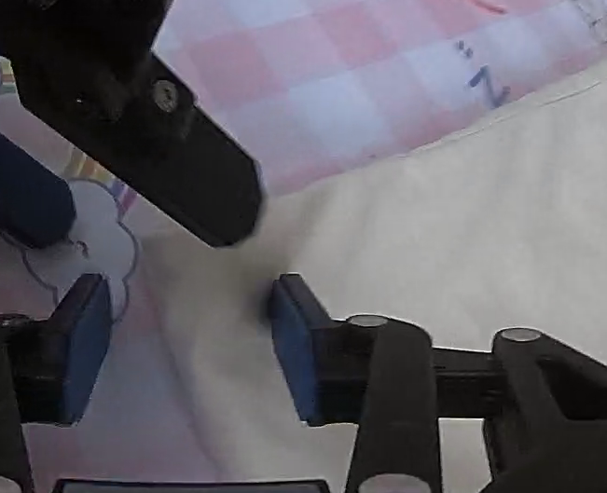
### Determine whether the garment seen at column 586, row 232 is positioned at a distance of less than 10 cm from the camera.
No.

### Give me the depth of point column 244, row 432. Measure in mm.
About 171 mm.

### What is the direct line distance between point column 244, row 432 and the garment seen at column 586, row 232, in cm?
About 15.2 cm.

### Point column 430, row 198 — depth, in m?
About 0.225 m.

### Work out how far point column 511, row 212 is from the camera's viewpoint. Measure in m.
About 0.237 m.

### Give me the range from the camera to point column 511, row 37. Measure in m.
About 0.279 m.

